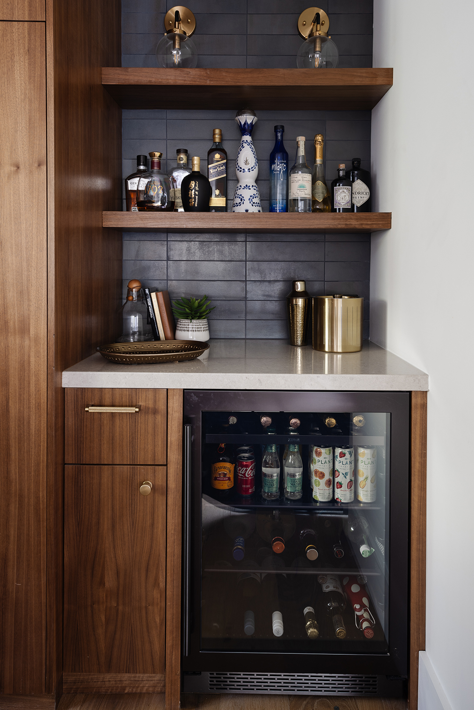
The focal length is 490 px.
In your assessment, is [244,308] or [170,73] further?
[244,308]

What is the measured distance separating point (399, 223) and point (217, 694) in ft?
5.11

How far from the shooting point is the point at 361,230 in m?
1.76

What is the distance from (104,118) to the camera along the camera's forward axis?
5.69ft

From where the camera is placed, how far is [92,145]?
160 centimetres

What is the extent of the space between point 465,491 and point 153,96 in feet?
5.49

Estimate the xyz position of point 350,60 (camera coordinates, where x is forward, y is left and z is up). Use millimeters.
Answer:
(1945, -455, 1177)

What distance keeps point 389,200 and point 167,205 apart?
790mm

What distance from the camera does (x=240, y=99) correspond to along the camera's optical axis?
1.83 m

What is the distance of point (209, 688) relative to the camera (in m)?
1.41

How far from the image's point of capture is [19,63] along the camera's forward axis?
123 centimetres

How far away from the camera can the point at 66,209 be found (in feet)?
4.42

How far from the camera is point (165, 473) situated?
136 centimetres

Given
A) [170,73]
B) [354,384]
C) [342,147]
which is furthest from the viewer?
[342,147]

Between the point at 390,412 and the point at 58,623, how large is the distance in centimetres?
109

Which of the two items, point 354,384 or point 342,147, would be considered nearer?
point 354,384

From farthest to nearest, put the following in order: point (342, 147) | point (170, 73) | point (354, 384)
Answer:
point (342, 147), point (170, 73), point (354, 384)

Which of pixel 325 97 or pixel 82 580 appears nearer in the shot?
pixel 82 580

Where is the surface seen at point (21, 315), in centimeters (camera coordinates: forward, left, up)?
(128, 57, 10)

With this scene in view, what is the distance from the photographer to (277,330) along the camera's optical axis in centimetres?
205

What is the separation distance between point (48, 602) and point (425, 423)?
44.8 inches

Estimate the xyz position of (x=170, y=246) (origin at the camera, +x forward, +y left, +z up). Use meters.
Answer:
(2.02, 0.27, 0.45)

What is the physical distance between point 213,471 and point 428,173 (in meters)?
1.02
